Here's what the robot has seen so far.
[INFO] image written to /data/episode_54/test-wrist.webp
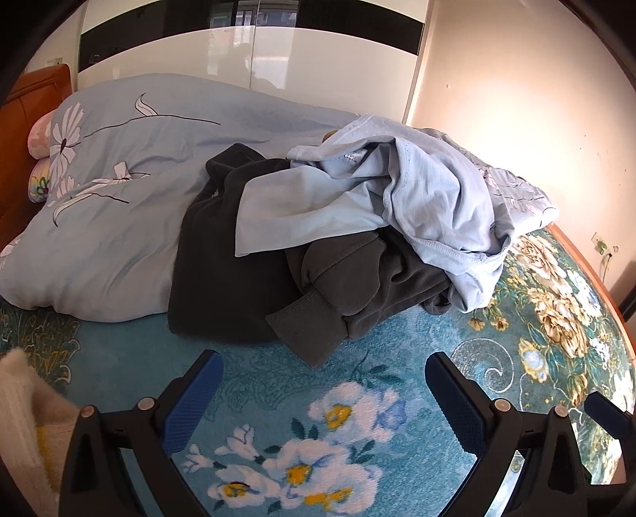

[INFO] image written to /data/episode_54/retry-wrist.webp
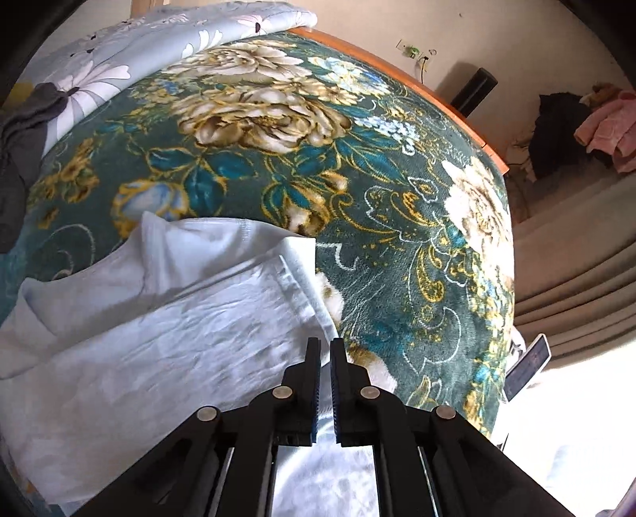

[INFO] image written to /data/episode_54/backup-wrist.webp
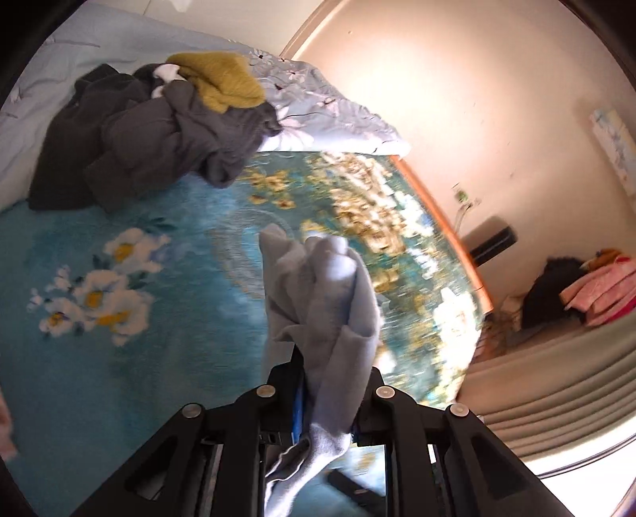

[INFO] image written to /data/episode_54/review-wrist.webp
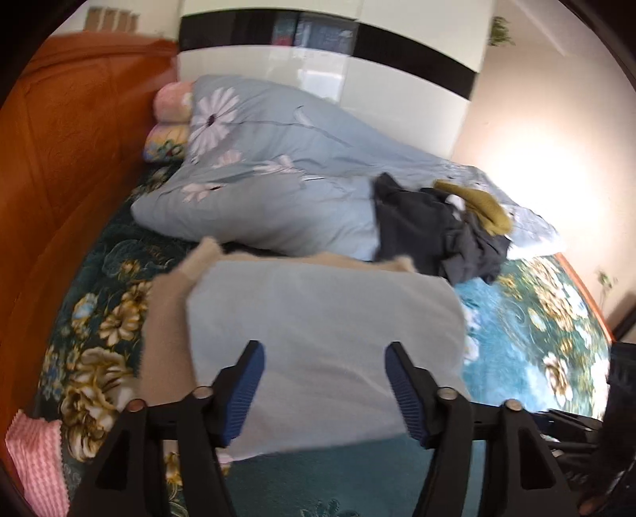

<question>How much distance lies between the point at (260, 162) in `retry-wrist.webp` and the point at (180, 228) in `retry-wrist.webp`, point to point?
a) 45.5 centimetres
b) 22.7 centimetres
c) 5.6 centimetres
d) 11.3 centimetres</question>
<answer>d) 11.3 centimetres</answer>
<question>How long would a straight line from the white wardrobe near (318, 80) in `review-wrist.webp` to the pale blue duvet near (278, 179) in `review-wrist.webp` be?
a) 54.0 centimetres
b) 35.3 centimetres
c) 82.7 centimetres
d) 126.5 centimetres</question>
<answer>d) 126.5 centimetres</answer>
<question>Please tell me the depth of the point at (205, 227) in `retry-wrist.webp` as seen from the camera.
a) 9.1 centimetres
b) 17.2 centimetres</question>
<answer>b) 17.2 centimetres</answer>
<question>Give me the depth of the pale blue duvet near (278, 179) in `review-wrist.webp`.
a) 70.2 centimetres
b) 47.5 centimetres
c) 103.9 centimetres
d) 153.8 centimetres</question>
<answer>b) 47.5 centimetres</answer>
